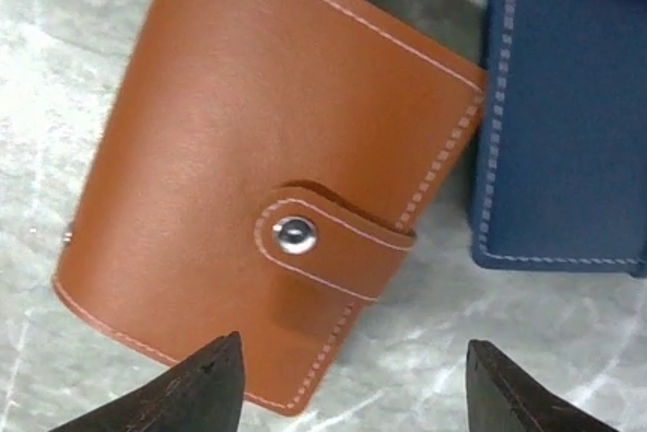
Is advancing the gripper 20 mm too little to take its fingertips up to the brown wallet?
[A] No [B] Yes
B
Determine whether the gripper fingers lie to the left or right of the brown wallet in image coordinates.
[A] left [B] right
B
